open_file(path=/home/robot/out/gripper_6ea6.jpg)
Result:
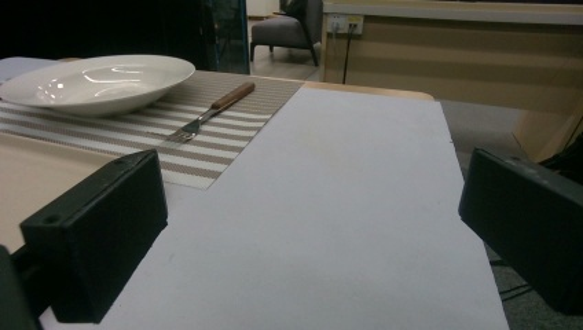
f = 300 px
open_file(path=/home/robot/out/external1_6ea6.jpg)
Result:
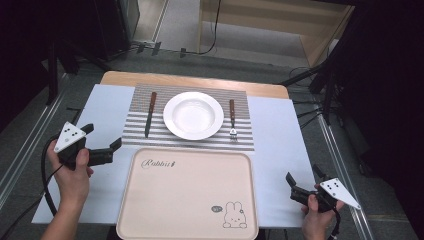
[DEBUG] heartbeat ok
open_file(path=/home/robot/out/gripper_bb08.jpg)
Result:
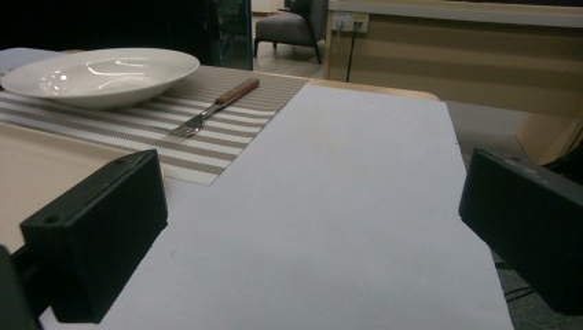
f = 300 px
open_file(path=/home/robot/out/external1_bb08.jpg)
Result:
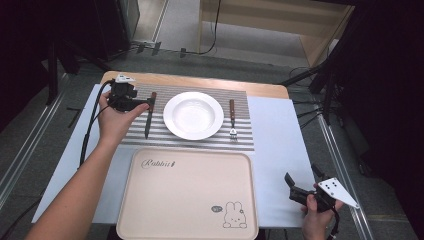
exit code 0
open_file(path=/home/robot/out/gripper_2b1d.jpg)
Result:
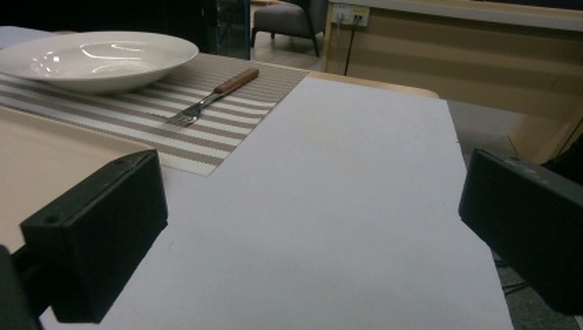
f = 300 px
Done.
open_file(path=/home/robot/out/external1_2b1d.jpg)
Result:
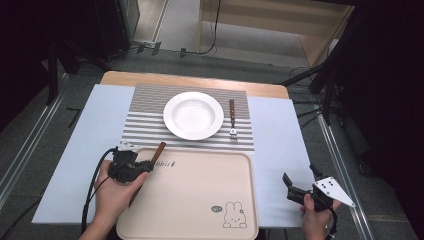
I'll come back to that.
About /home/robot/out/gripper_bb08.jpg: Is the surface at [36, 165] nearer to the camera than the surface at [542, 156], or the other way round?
the surface at [36, 165]
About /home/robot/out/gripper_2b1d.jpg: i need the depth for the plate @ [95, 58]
~40.6 centimeters
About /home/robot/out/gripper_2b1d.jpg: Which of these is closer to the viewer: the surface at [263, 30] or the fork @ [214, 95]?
the fork @ [214, 95]
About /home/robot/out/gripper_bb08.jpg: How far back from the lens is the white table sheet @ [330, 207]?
~21.3 centimeters
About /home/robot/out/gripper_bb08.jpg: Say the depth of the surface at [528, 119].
~178.6 centimeters
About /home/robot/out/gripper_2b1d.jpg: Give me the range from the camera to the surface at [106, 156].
~23.2 centimeters
